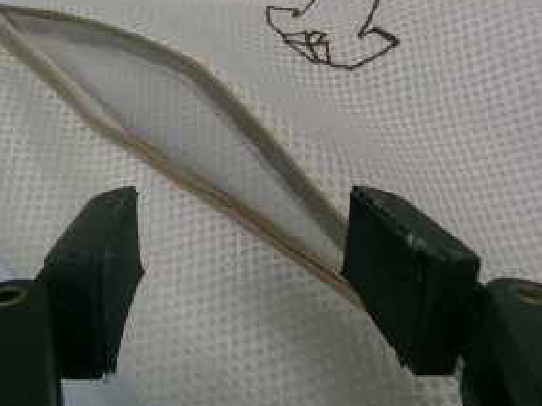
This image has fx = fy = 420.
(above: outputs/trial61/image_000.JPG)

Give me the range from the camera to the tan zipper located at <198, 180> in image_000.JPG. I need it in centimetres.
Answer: 15.0
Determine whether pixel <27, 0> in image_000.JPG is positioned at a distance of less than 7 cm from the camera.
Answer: no
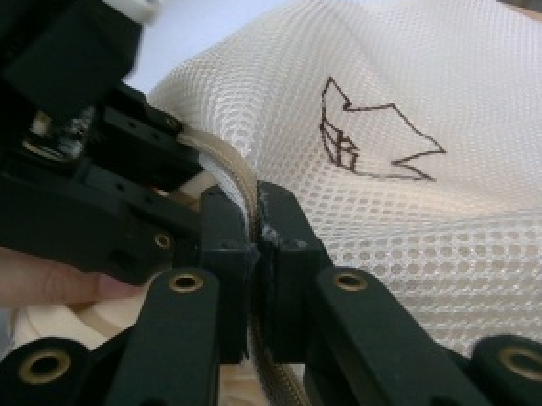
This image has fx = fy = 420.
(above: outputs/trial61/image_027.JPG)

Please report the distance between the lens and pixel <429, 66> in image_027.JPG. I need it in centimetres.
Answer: 27.7
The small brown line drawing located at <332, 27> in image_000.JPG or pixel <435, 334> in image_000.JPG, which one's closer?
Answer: pixel <435, 334> in image_000.JPG
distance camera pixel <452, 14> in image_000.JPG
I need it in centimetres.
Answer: 17.9
